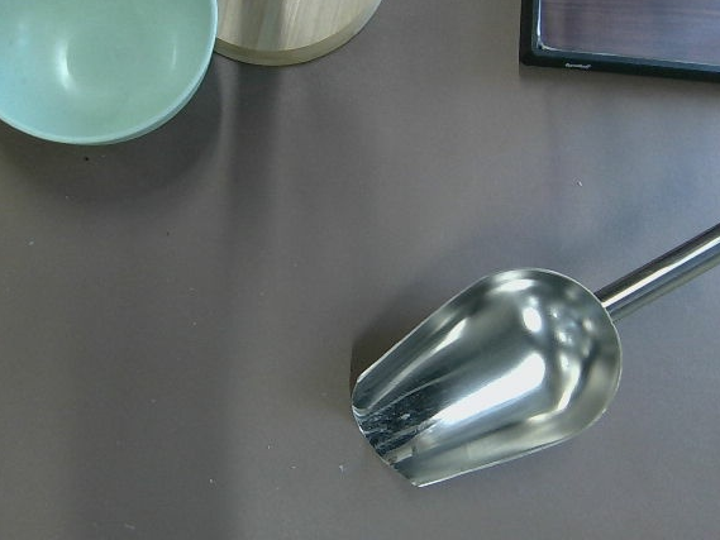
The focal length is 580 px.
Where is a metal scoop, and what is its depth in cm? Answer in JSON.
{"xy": [511, 369], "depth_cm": 35.3}
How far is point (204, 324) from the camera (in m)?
0.375
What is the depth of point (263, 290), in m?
0.379
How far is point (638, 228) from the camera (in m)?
0.395
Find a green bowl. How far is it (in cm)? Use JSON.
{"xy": [81, 33], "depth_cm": 39.0}
